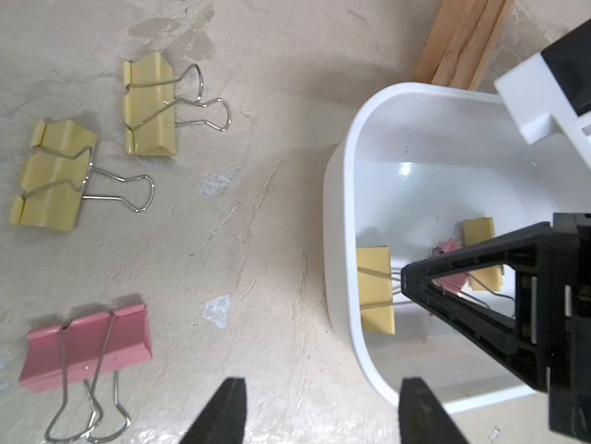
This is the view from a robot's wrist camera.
Q: Estimate depth: the point at (102, 439).
(a) 18.9 centimetres (b) 29.3 centimetres
A: a
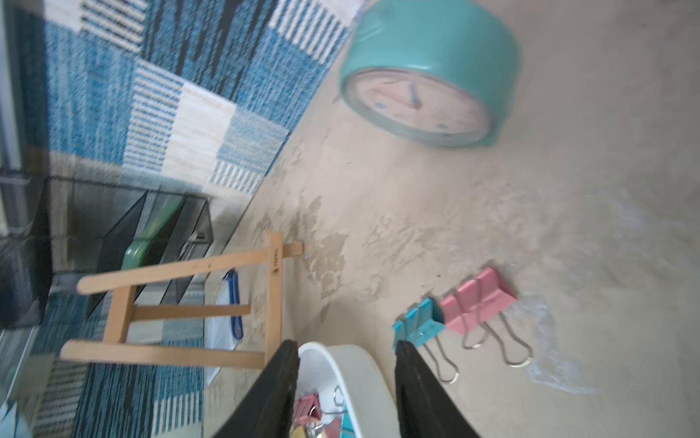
Q: Estimate depth: the point at (94, 381).
(a) 60.6 centimetres (b) 28.4 centimetres (c) 129.3 centimetres
A: a
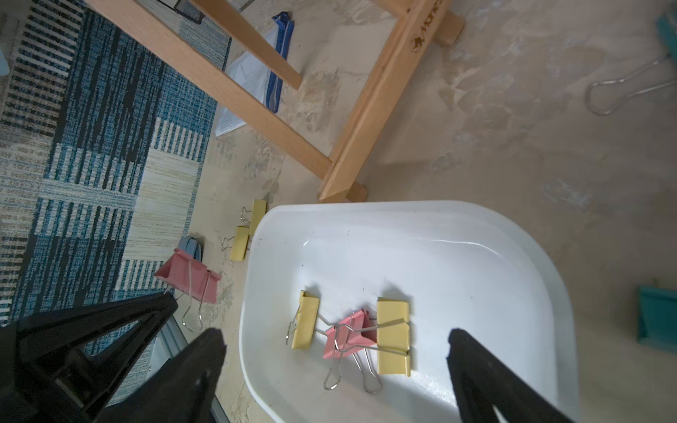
Q: Estimate depth: the point at (435, 369).
(a) 17.9 centimetres (b) 32.7 centimetres
A: a
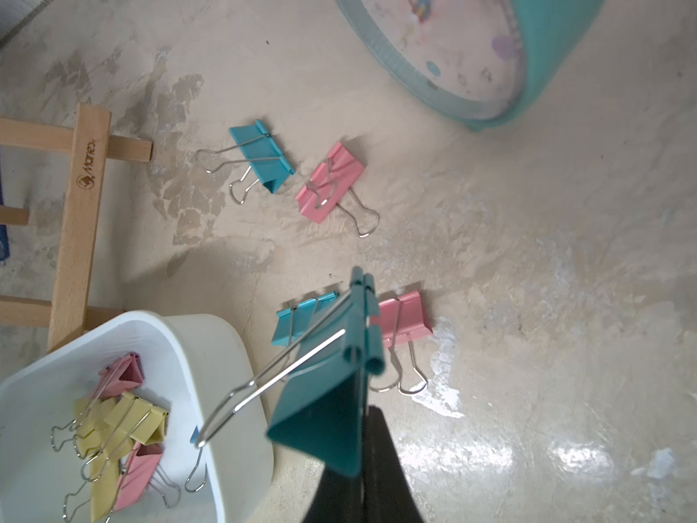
Q: Estimate depth: the point at (634, 367).
(a) 7.4 centimetres (b) 14.9 centimetres
A: b
